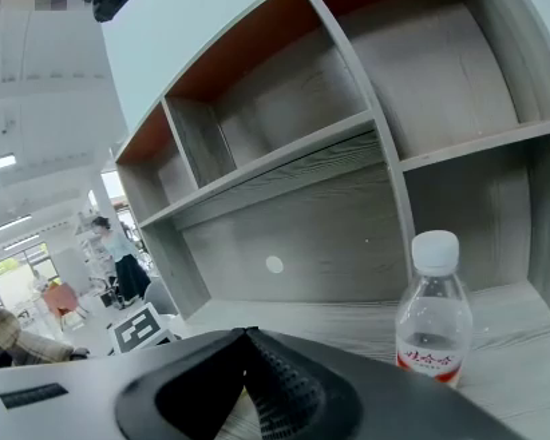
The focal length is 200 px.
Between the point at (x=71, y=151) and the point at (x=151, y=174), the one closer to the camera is the point at (x=151, y=174).
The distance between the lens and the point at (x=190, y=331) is 0.50 metres.
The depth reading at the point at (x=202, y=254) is 0.62 metres.
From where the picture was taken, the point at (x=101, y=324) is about 2.25 metres away.
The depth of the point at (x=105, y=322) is 2.27 metres.
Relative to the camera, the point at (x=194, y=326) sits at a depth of 0.52 metres.
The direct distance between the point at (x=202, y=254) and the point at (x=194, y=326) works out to 0.23 metres.
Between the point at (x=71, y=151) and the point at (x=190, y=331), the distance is 3.76 metres.
